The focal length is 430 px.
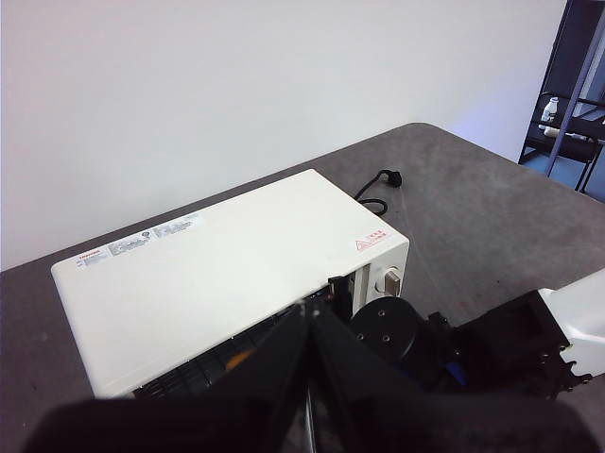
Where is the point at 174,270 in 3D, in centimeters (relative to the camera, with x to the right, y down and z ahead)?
(-14.8, 4.7, 46.8)

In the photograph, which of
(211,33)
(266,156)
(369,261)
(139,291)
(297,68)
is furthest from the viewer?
(266,156)

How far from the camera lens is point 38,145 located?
27.19 inches

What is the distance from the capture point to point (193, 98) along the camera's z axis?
79.5cm

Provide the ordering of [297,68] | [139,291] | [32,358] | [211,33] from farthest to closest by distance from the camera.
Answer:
[297,68] > [211,33] > [32,358] > [139,291]

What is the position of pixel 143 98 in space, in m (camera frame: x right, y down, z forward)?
(-0.288, -0.222, 0.744)

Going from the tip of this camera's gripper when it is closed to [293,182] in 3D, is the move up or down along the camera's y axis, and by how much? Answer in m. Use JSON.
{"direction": "up", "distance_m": 0.093}

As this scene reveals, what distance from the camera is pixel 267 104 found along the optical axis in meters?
0.894

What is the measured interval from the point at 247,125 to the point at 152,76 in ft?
0.701

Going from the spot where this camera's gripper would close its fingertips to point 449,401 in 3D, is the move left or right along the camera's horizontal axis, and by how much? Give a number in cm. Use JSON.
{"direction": "right", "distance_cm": 1.7}

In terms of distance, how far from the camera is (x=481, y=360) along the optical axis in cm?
33.3

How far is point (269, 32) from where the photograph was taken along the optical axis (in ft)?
2.670

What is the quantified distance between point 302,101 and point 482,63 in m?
0.632

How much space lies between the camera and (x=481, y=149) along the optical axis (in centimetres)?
107.3

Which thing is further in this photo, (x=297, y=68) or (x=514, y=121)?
(x=514, y=121)

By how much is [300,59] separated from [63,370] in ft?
2.273

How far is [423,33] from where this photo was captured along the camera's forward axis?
1049mm

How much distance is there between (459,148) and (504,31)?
1.414 feet

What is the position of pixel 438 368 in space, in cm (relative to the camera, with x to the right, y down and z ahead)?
(9.8, 10.8, 33.0)

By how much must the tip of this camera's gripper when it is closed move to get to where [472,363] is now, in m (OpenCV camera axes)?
(0.127, 0.079, 0.218)

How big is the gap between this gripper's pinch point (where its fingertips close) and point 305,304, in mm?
8

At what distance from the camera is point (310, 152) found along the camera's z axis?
40.75 inches

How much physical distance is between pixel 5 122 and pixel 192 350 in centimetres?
51.5

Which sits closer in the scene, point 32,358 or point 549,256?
point 32,358

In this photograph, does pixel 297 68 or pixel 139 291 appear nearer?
pixel 139 291

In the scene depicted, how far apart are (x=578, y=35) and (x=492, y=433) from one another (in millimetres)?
2241

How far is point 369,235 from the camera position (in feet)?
1.671
